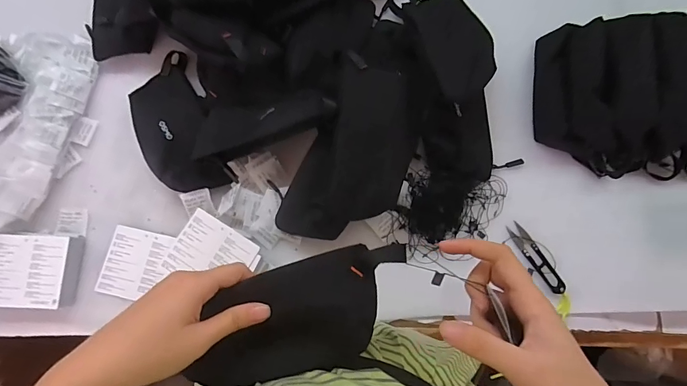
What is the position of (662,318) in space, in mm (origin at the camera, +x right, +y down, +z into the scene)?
(408, 160, 484)

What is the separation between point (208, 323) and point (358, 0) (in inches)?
19.05

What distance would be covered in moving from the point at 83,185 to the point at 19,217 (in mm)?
83

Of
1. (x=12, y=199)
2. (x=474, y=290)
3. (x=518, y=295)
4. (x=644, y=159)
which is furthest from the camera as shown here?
(x=12, y=199)

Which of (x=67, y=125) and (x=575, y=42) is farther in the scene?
(x=67, y=125)

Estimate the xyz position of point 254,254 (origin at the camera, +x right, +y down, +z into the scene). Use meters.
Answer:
(-0.110, 0.077, 0.504)

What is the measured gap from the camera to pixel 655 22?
0.48 meters

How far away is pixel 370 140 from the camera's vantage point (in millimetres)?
451

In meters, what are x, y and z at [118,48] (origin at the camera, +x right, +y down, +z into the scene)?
(-0.321, -0.207, 0.586)

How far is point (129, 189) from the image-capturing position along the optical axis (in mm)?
565

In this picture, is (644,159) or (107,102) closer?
(644,159)

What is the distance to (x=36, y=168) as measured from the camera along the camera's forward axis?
55.3 centimetres

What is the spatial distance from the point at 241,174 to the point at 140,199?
0.464 feet

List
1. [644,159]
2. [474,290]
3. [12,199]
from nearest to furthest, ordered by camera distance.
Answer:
[474,290] < [644,159] < [12,199]

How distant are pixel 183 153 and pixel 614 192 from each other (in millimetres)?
578

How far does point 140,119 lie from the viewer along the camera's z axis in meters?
0.56

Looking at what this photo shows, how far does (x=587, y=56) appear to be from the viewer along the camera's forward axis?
1.582 feet

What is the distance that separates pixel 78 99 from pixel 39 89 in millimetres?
44

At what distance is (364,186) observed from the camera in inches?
18.16

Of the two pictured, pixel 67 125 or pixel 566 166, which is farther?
pixel 67 125

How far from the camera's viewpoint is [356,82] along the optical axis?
463mm

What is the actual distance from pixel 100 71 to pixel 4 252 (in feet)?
0.91

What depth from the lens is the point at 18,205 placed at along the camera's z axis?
0.55 m
